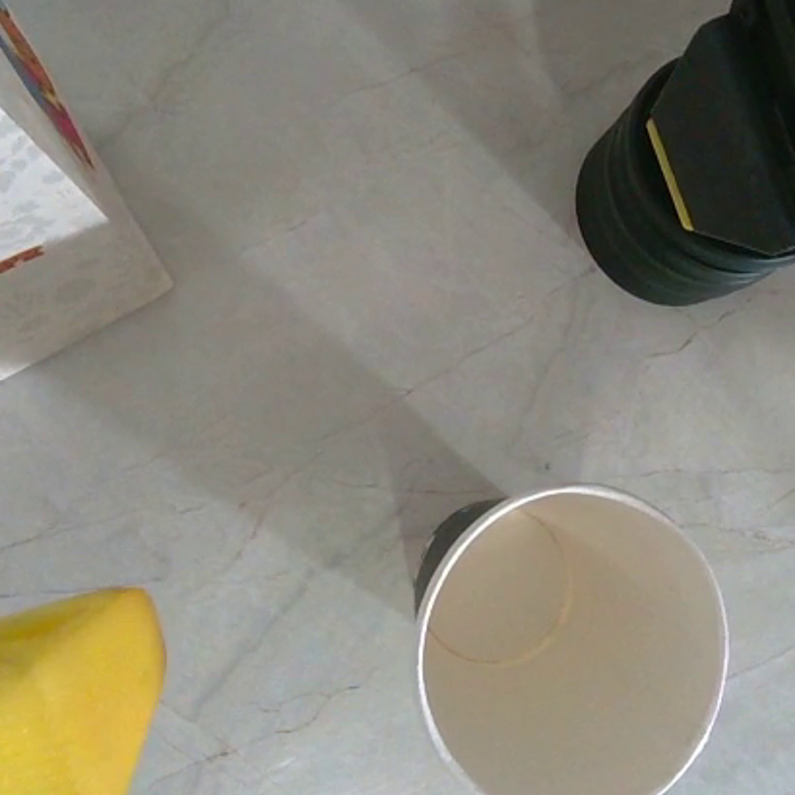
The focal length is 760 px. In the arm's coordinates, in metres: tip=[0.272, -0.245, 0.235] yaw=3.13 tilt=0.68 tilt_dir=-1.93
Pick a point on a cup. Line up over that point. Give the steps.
Cup: pixel (572, 617)
Where the gripper would land: (364, 525)
Offset right in the image: about 0.079 m
Offset up in the image: about -0.036 m
Image right, in the arm's axes = (cos(yaw), sin(yaw)) = (cos(3.13), sin(3.13)) = (-1.000, 0.012)
Image up, in the arm's axes = (-sin(yaw), cos(yaw)) = (-0.012, -1.000)
Move = offset right * image right + offset up * image up = 0.079 * (-1.000, 0.012) + (-0.036) * (-0.012, -1.000) = (-0.079, 0.037) m
Goal = tip + move = (0.272, -0.245) + (-0.079, 0.037) = (0.193, -0.208) m
Distance to move = sqrt((-0.079)^2 + 0.037^2) = 0.087 m
Lined up before moving (within 0.02 m)? 0.087 >= 0.02, so no
